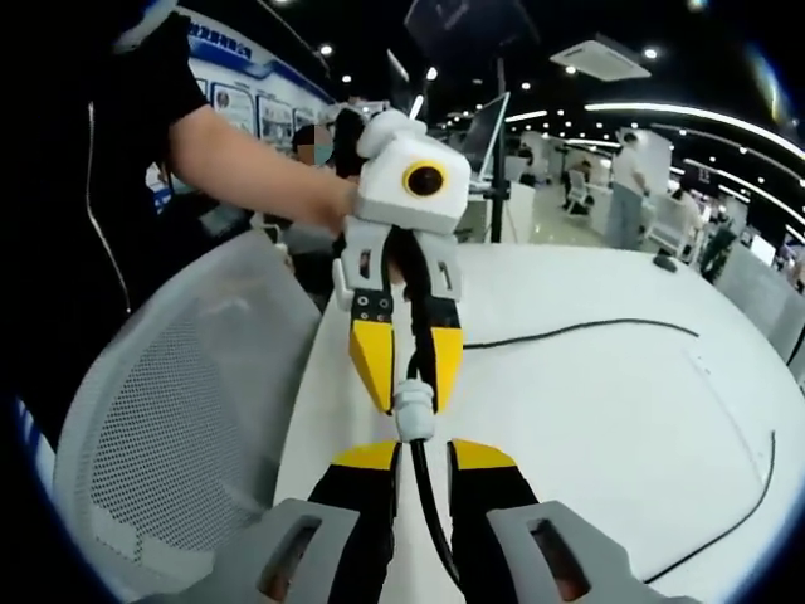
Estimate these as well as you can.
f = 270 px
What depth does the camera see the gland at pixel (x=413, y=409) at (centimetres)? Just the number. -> 12.1
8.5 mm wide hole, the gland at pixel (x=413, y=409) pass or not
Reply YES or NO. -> NO.
